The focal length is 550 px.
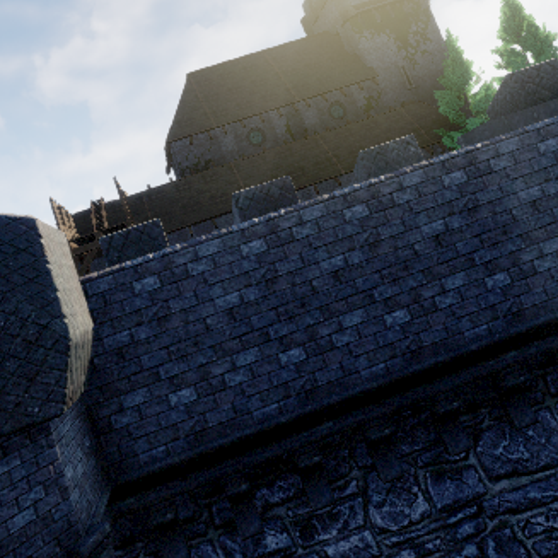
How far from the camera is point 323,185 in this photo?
33849 millimetres

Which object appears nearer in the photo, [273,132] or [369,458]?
[369,458]

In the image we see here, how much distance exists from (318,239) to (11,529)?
4.80 m

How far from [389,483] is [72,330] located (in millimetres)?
5144

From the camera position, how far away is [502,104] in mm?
13504

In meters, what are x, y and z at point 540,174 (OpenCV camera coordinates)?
(3.63, -1.54, 8.20)

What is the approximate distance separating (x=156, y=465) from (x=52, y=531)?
6.64ft

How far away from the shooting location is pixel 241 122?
3546cm

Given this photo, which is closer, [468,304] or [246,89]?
[468,304]

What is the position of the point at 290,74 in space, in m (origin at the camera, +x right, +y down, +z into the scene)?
(0.82, -14.73, 37.86)

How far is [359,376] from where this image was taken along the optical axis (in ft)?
25.0

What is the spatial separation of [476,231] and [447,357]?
177 cm

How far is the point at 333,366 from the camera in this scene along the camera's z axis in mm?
7570

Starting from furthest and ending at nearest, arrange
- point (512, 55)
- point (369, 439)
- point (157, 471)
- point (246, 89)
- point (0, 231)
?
1. point (246, 89)
2. point (512, 55)
3. point (369, 439)
4. point (157, 471)
5. point (0, 231)

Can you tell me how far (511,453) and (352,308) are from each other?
306cm

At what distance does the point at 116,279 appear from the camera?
705cm

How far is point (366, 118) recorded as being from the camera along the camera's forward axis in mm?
36064

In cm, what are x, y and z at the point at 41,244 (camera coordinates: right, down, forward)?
(-221, -32, 484)

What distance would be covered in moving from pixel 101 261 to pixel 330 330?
26181 millimetres

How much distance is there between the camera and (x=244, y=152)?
36022 millimetres

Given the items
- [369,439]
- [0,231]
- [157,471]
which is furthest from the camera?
[369,439]

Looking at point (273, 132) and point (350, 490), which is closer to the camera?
point (350, 490)

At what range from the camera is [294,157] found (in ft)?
113
